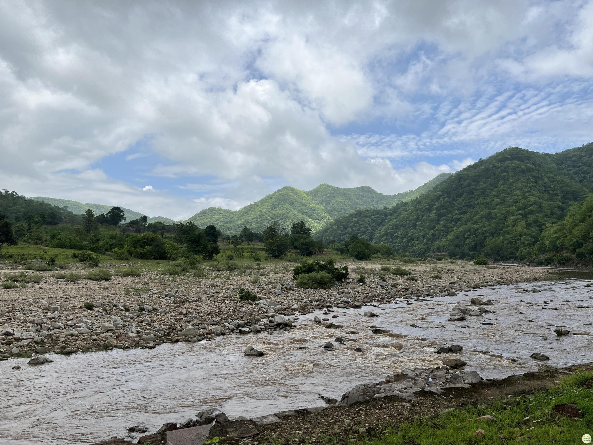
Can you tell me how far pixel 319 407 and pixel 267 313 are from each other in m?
11.1

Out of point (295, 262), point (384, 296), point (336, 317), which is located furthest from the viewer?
point (295, 262)

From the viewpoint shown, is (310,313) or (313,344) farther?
(310,313)

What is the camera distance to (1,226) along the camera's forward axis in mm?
48250

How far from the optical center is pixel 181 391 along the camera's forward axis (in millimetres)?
8648

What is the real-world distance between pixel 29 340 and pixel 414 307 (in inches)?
853

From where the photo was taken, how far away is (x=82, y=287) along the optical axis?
23844 millimetres

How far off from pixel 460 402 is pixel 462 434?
1.91 metres

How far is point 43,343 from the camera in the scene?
38.6 feet

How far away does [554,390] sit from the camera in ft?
24.7

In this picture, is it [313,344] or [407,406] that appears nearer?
[407,406]

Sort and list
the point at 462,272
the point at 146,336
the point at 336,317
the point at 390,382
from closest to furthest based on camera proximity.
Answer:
the point at 390,382 → the point at 146,336 → the point at 336,317 → the point at 462,272

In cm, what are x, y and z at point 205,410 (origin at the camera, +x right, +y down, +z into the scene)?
(-213, 440, 741)

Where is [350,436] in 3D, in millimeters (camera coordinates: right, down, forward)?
(1020, 4029, 5973)

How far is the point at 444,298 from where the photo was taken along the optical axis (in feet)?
89.0

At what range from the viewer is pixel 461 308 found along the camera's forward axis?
2022 cm

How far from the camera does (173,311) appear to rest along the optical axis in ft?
57.5

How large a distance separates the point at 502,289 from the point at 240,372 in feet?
109

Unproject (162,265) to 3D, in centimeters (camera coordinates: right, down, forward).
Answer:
(-1890, 608, 4466)

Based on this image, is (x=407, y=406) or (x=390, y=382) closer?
(x=407, y=406)

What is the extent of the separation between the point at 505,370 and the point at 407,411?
17.1 feet

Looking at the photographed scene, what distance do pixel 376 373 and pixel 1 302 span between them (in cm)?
2013

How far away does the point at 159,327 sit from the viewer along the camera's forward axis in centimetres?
1426
